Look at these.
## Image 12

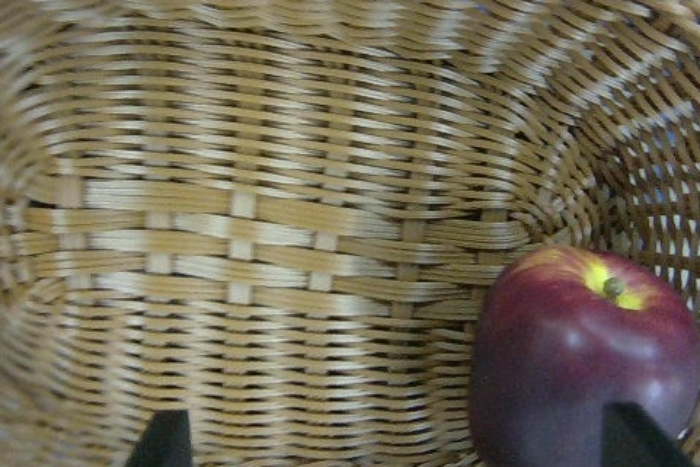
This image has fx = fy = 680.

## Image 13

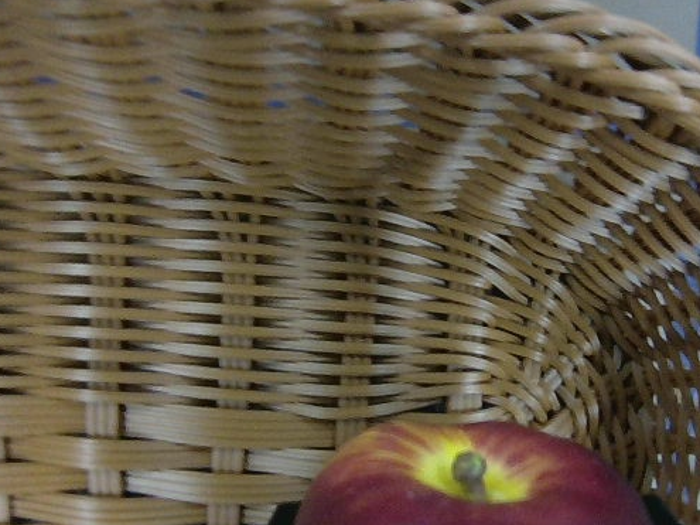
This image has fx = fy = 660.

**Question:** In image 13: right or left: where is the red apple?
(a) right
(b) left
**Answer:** a

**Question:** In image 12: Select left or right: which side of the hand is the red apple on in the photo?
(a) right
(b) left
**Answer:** a

